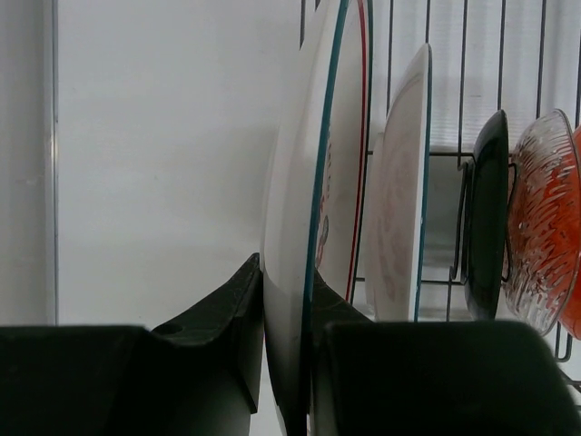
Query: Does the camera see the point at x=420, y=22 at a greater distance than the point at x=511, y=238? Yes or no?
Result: Yes
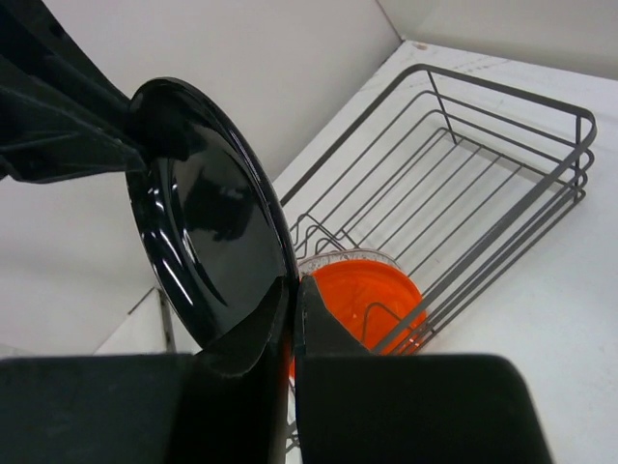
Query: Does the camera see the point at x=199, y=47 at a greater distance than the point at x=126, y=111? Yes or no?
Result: Yes
